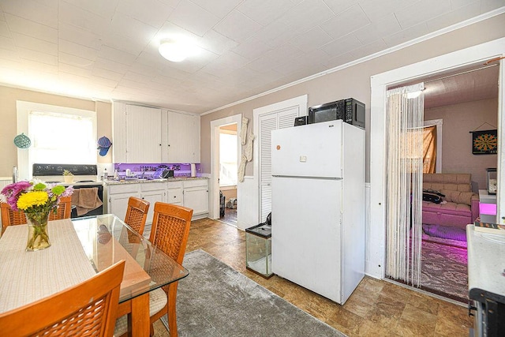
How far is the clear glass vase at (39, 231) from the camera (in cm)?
130.1
